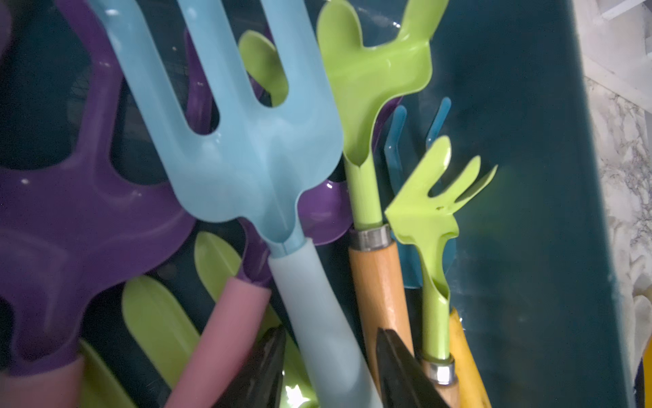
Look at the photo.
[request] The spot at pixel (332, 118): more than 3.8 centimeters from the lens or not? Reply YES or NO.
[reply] YES
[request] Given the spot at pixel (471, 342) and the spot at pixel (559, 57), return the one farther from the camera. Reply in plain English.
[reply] The spot at pixel (471, 342) is further away.
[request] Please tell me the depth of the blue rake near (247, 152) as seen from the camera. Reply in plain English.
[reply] Around 8.4 centimeters.
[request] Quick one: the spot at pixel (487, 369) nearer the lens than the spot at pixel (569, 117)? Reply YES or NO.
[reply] NO
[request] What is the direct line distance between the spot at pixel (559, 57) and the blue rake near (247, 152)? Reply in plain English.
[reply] It comes to 14.2 centimeters.
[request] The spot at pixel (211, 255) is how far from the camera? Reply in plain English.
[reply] Roughly 9.4 centimeters.
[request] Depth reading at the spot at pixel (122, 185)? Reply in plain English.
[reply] The camera is 8.2 centimeters from the spot at pixel (122, 185).
